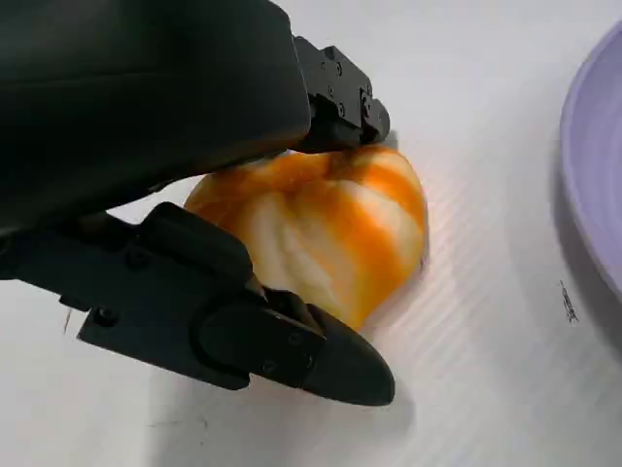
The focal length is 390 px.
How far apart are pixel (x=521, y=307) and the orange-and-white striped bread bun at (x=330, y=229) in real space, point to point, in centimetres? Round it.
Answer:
Somewhere around 7 cm.
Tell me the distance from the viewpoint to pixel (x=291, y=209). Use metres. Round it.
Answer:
Close to 0.14 m.
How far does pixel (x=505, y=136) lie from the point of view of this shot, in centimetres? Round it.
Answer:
Maybe 16 cm.
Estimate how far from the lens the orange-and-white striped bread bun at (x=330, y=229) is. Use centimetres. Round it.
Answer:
It's about 13 cm away.
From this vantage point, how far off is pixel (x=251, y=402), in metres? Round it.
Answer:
It's about 0.14 m away.
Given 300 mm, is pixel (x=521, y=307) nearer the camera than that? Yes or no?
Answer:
yes
